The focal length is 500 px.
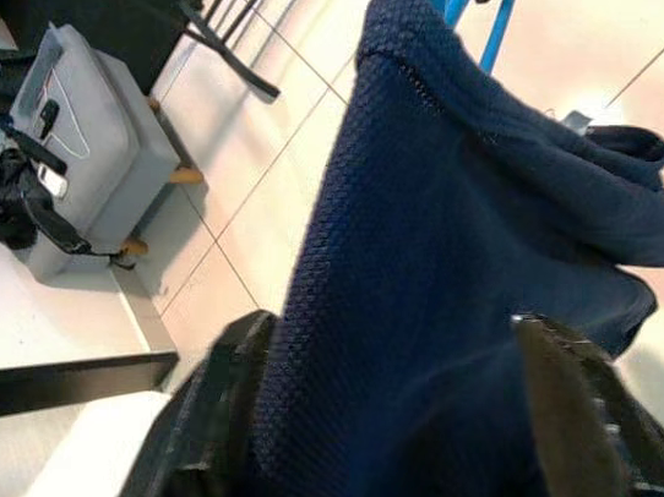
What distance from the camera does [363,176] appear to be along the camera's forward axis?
7.9cm

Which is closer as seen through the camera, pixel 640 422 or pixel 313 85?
pixel 640 422

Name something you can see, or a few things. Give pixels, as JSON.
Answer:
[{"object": "cloth", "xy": [469, 277]}]

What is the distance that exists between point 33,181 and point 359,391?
133.6 centimetres

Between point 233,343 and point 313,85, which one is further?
point 313,85

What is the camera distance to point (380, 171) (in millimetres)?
80

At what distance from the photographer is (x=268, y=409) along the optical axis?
0.076 meters

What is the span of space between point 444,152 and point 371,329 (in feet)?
0.116

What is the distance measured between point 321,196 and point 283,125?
1.216 metres

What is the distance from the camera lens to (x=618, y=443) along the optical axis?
69mm

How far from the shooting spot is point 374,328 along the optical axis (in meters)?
0.081

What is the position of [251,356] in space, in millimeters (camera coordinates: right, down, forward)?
(-13, 18, 80)

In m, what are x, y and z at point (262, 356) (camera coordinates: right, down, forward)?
(-0.011, 0.018, 0.082)

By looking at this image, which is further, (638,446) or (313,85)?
(313,85)

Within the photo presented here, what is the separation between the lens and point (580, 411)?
79 mm

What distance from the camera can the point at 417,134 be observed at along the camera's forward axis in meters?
0.083

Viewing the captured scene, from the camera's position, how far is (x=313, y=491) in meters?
0.076
